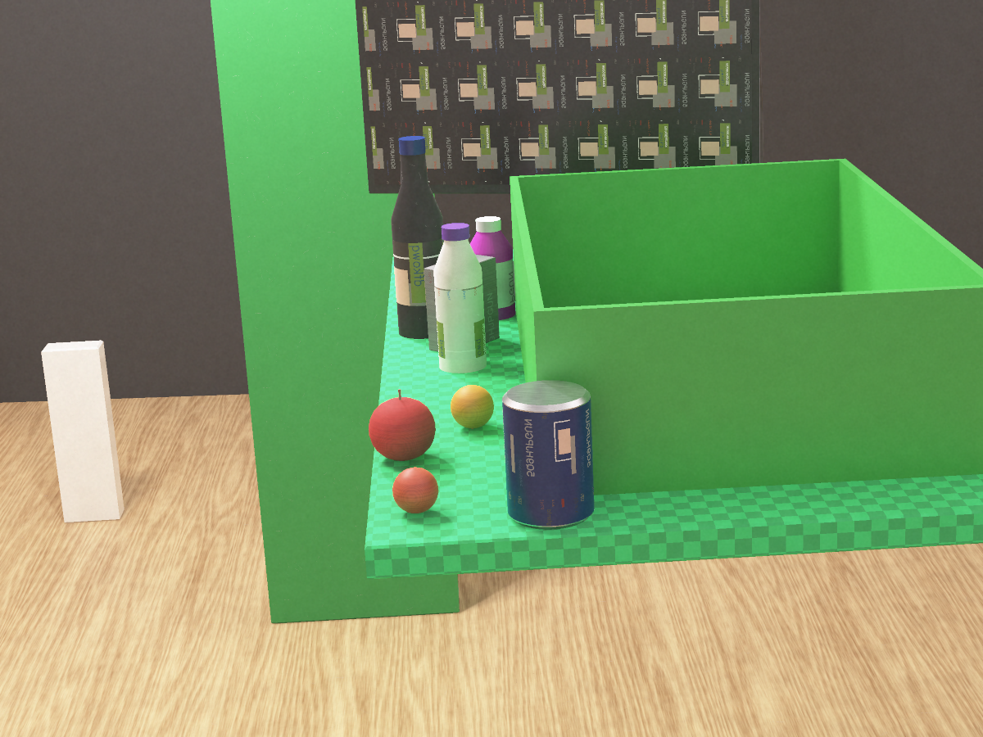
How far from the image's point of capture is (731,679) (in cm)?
291.7

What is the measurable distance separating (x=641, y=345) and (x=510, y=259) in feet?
1.970

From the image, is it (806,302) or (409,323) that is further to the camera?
(409,323)

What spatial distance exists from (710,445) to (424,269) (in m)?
0.533

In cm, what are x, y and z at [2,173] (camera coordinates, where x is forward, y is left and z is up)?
(442.2, 129.3, 51.6)

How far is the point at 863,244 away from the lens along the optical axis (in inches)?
74.11

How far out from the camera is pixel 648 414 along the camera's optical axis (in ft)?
4.748

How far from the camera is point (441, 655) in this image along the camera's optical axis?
305.5 cm

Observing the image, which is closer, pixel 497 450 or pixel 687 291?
pixel 497 450

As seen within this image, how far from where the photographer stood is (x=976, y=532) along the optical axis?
1399 mm

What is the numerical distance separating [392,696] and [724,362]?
1.634 meters

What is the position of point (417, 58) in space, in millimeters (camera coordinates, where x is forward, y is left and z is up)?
(2112, 93, 391)

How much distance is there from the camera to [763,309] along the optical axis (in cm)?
142.1

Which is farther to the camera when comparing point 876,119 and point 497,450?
point 876,119

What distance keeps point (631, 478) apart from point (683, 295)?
1.981 ft

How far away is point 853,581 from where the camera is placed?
3.270 m

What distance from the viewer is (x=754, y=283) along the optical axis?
6.648 feet
